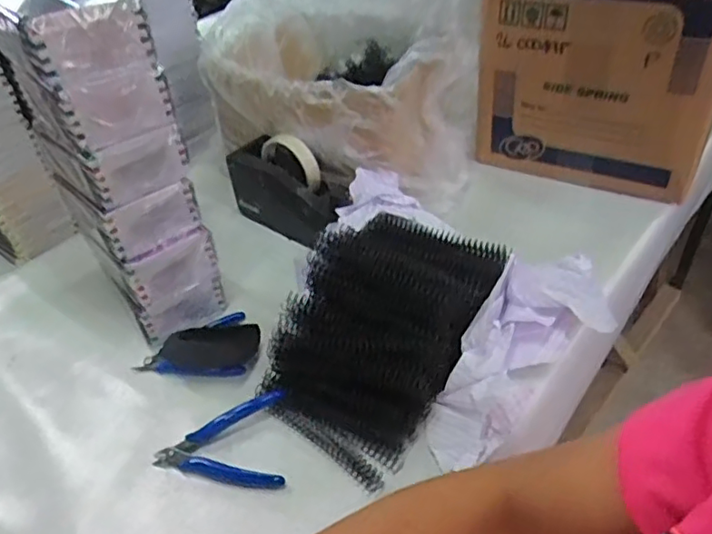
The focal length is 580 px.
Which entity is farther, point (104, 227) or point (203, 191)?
point (203, 191)

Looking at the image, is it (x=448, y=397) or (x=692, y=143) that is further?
(x=692, y=143)

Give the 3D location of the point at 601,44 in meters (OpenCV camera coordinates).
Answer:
(0.292, -0.265, 0.694)

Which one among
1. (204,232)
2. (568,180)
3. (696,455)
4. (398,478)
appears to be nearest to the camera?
(696,455)

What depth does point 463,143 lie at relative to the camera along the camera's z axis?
2.579ft

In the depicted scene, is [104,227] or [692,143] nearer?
[104,227]

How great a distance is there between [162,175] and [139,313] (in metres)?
0.149

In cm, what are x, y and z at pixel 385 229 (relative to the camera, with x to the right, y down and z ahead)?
(3.3, -4.2, 65.1)

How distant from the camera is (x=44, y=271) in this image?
71.5 centimetres

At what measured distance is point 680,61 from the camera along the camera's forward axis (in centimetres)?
61.2

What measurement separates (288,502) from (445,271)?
0.827 feet

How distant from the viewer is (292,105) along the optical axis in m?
0.680

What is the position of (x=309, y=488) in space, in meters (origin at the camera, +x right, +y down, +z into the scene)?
(-0.039, 0.186, 0.490)

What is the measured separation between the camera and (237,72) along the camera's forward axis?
0.720 metres

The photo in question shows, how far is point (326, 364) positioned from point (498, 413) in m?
0.155

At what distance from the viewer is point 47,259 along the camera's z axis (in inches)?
28.77

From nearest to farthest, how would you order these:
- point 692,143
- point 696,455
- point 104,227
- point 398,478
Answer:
point 696,455, point 398,478, point 104,227, point 692,143

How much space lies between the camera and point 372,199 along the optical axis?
66.7 centimetres

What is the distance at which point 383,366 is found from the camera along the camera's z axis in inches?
20.05

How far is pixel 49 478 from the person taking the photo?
528mm

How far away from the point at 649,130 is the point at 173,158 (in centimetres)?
52.7

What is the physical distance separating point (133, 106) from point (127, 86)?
0.017 meters

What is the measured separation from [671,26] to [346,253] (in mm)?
403
